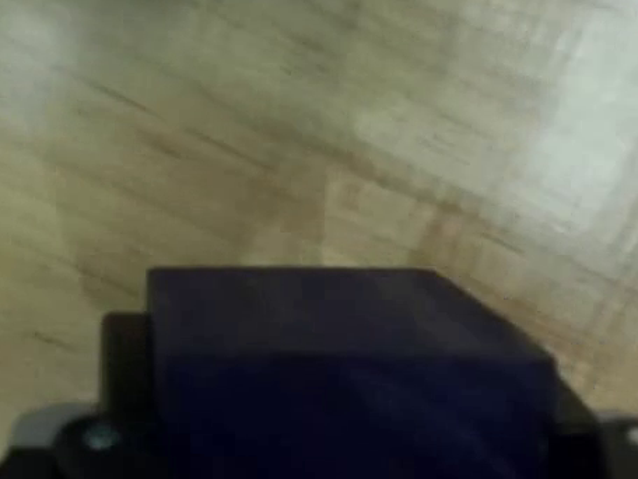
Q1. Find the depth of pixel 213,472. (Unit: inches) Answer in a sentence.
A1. The camera sees pixel 213,472 at a depth of 5.0in.

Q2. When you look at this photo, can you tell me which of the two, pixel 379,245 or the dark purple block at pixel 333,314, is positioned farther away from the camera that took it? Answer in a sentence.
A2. Comparing how far pixel 379,245 and the dark purple block at pixel 333,314 are from the camera, the farther is pixel 379,245.

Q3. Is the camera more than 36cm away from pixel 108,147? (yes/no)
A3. No.

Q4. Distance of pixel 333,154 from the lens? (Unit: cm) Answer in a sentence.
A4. Looking through the camera, pixel 333,154 is about 22.3cm away.

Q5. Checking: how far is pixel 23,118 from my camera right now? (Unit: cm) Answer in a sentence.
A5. Looking through the camera, pixel 23,118 is about 20.9cm away.

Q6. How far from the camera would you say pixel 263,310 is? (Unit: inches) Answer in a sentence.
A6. Pixel 263,310 lies at roughly 5.9in from the camera.

